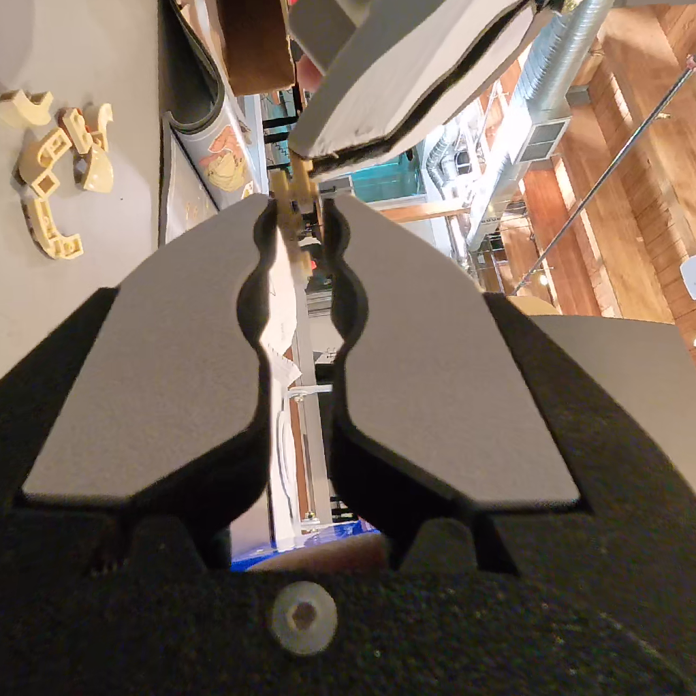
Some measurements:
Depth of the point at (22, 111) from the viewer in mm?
It's about 154 mm away.

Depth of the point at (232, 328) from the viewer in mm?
It's about 86 mm away.

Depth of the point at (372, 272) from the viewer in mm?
It's about 99 mm away.

